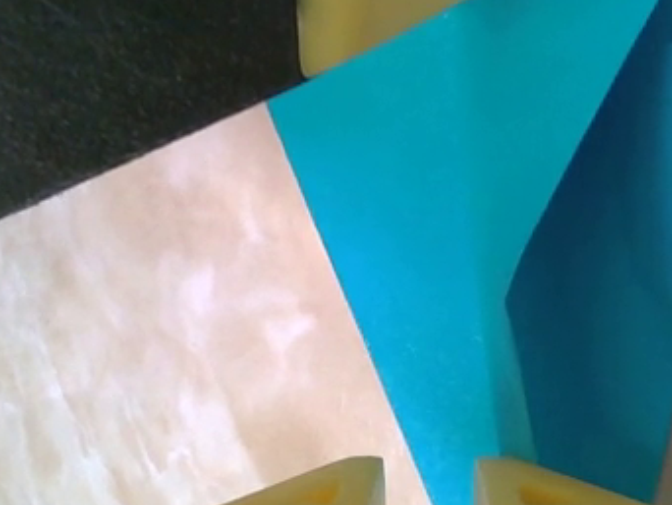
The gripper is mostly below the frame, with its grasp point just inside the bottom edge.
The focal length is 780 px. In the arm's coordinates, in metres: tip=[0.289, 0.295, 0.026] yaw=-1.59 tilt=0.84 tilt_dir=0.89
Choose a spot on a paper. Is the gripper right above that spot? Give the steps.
Paper: pixel (584, 114)
Going straight down, the gripper lands at: (499, 465)
Gap right in the picture ~ 0.015 m
Gap up in the picture ~ 0.046 m
Picture right, in the arm's axes = (cos(yaw), sin(yaw)) = (cos(-1.59), sin(-1.59)) = (-0.019, -1.000)
Picture up, in the arm's axes = (-sin(yaw), cos(yaw)) = (1.000, -0.019)
Move = gap right * picture right + gap up * picture up = 0.015 * (-0.019, -1.000) + 0.046 * (1.000, -0.019) = (0.046, -0.016) m
Goal = tip + move = (0.289, 0.295) + (0.046, -0.016) = (0.335, 0.279) m
Length of the move = sqrt(0.046**2 + (-0.016)**2) = 0.049 m
Lined up (within 0.02 m)? 0.049 >= 0.02, so no
